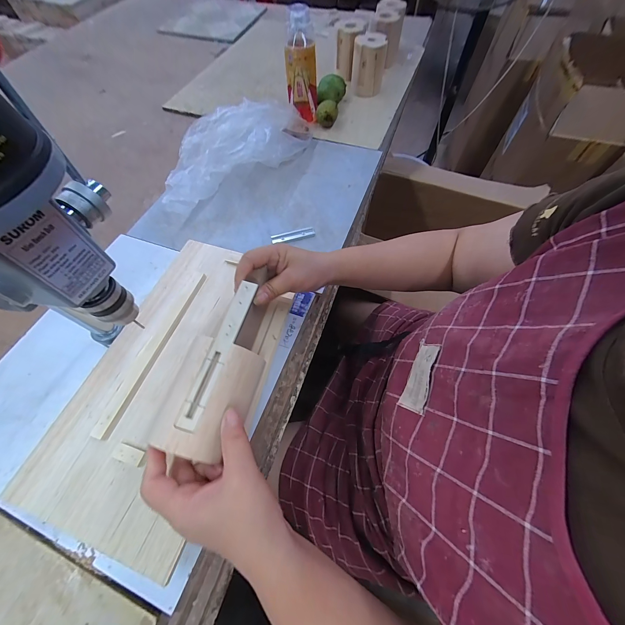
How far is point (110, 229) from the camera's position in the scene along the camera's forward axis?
556mm

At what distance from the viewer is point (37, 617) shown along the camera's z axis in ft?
0.87

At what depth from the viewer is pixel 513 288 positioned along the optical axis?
0.705ft

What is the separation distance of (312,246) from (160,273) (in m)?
0.27

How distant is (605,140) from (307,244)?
0.95 meters

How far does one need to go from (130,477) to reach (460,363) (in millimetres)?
360

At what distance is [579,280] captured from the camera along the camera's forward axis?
176 millimetres

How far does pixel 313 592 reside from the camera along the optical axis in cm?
18.8

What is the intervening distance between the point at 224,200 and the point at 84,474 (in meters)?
0.48

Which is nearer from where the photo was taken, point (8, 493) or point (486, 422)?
point (486, 422)

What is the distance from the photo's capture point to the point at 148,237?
1.693 feet

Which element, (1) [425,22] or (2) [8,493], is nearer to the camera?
(2) [8,493]

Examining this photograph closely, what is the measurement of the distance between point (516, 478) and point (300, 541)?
0.521ft

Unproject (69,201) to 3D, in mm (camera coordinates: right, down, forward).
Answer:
(-180, -82, 202)

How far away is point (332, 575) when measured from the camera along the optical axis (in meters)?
0.20

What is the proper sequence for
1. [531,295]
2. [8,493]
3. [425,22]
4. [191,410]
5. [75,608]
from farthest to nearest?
[425,22] > [8,493] > [75,608] > [191,410] > [531,295]

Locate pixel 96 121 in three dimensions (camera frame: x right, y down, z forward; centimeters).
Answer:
(-54.8, -48.5, 69.5)

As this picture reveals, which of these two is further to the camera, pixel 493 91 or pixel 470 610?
pixel 493 91

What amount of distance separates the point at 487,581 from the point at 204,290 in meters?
0.41

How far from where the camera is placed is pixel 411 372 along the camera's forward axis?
274mm

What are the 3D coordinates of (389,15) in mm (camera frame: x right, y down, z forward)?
(200, -773, 711)

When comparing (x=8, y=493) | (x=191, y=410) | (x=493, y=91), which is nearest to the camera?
(x=191, y=410)

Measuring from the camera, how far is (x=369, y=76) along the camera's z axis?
2.211ft
